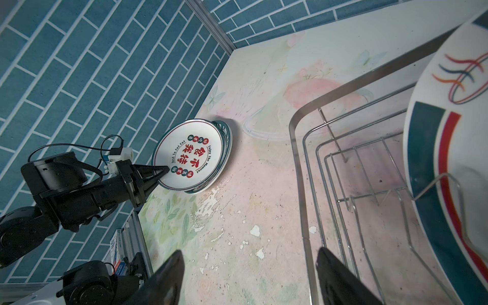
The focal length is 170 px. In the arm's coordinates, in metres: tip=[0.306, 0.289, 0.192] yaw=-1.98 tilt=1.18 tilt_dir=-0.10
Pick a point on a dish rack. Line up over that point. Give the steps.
Dish rack: pixel (394, 197)
Where the gripper would land: (333, 273)
Offset right in the image ≈ 0.090 m
Offset up in the image ≈ 0.069 m
Image right, in the arm's axes = (cos(yaw), sin(yaw)) = (cos(-1.98), sin(-1.98)) = (-0.398, -0.917)
Image up, in the arm's axes = (-sin(yaw), cos(yaw)) = (0.917, -0.398)
Move = offset right × image right + offset up × image up = 0.090 × (-0.398, -0.917) + 0.069 × (0.917, -0.398) = (0.027, -0.110) m
Goal = tip + move = (0.306, 0.289) + (0.027, -0.110) = (0.333, 0.179) m
Length of the move = √(0.027² + (-0.110)²) = 0.113 m
Lined up before the move (within 0.02 m)? 0.113 ≥ 0.02, so no
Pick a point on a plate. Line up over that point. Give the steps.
Plate: pixel (188, 149)
Where the gripper would land: (333, 273)
Offset right in the image ≈ -0.282 m
Offset up in the image ≈ 0.276 m
Image right, in the arm's axes = (cos(yaw), sin(yaw)) = (cos(-1.98), sin(-1.98)) = (-0.398, -0.917)
Image up, in the arm's axes = (-sin(yaw), cos(yaw)) = (0.917, -0.398)
Move = offset right × image right + offset up × image up = -0.282 × (-0.398, -0.917) + 0.276 × (0.917, -0.398) = (0.365, 0.149) m
Goal = tip + move = (0.306, 0.289) + (0.365, 0.149) = (0.671, 0.438) m
Length of the move = √(0.365² + 0.149²) = 0.394 m
Lined up before the move (within 0.02 m)? 0.394 ≥ 0.02, so no
